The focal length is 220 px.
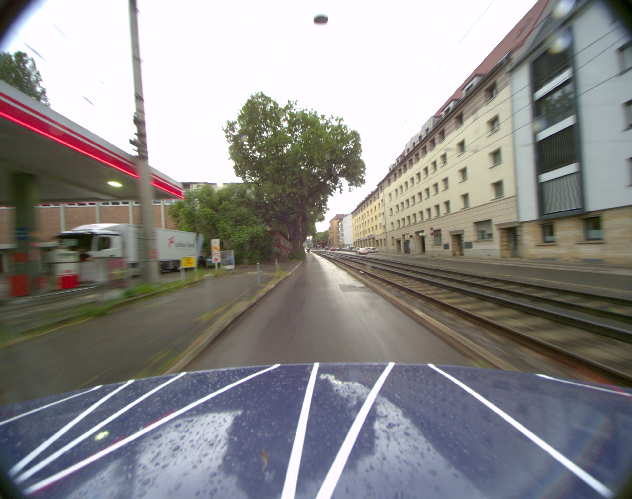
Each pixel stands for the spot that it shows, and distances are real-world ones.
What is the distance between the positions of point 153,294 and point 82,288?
185 inches

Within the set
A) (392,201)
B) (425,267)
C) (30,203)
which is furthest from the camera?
(392,201)

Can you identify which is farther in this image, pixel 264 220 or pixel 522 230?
pixel 264 220

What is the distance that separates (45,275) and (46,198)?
15.7 feet

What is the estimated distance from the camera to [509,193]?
751 inches

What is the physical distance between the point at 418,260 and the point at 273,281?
23.8 meters

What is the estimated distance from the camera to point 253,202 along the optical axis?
24.6 m

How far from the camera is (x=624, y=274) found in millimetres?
10811

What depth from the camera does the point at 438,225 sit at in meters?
29.7

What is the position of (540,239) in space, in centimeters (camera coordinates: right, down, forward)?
(1713, -98, 1701)

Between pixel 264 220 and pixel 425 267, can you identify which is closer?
pixel 425 267

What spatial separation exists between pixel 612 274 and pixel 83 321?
21114 mm

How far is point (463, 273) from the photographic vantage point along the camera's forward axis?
1345 cm

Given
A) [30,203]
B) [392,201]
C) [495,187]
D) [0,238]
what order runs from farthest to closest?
[392,201]
[0,238]
[495,187]
[30,203]

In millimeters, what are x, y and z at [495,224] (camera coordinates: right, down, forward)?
(16566, -2567, 20585)

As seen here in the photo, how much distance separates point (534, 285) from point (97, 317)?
14.8m

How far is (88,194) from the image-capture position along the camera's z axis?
10.0m

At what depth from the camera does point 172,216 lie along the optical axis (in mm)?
23804

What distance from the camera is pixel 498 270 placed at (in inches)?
592

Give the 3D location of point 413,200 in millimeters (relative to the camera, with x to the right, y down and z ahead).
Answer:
(15738, -8429, 36387)

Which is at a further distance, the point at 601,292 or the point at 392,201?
the point at 392,201

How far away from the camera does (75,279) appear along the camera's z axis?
9.24 m

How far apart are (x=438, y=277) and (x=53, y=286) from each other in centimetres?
1803
